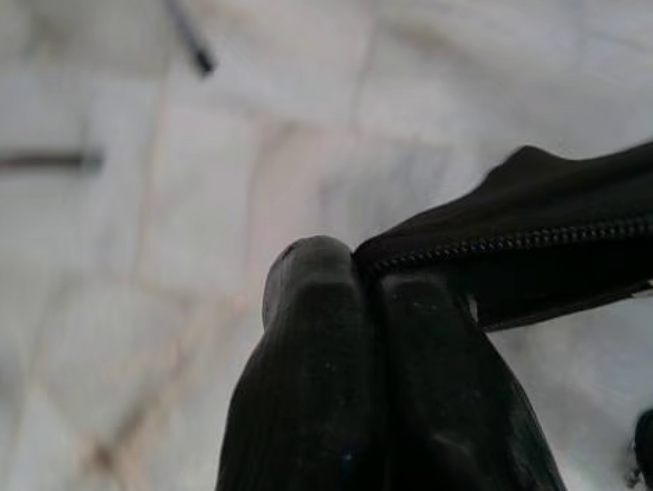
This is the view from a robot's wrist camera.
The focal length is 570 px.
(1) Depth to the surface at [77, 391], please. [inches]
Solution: 28.3in
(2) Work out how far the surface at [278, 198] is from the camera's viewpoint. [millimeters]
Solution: 732mm
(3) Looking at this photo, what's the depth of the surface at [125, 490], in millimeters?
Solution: 690mm
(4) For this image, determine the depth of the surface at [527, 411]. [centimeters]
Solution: 6.2cm
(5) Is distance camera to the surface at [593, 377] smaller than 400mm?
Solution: Nope
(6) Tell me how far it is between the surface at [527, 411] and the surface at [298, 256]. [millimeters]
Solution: 37mm
